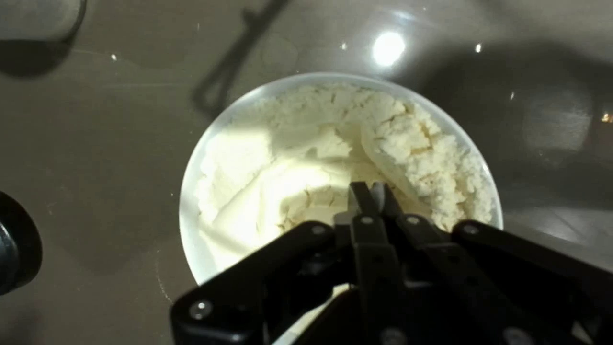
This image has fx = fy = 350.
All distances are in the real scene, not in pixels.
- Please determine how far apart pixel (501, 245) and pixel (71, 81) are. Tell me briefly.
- Just about 30.2 cm.
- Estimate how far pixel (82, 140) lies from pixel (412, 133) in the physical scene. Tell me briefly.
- roughly 25.5 cm
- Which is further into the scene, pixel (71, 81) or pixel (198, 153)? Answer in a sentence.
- Pixel (71, 81) sits farther back.
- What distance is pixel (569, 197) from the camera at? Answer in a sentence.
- I'd estimate 21.9 cm.
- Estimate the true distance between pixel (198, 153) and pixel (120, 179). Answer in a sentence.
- That's roughly 13.6 cm.
